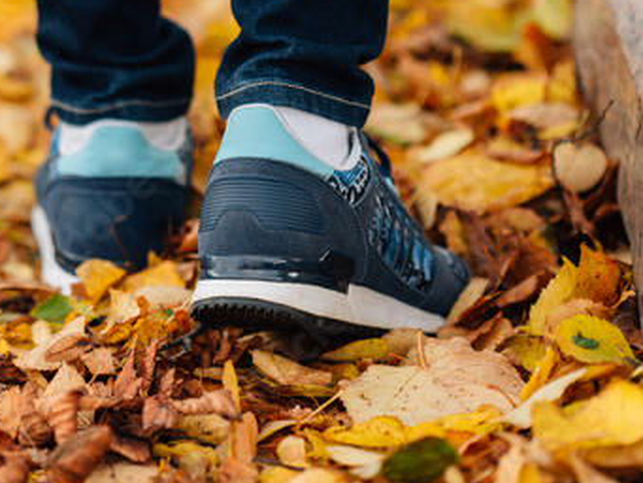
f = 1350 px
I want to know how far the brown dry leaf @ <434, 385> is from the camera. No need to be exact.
approx. 0.71 m
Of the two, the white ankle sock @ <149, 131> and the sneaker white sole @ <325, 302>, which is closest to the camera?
the sneaker white sole
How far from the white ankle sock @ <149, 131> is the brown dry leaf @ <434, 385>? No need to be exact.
approx. 0.27 m
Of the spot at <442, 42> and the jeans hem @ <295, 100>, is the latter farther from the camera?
no
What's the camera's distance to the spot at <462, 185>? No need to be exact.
approx. 0.91 m
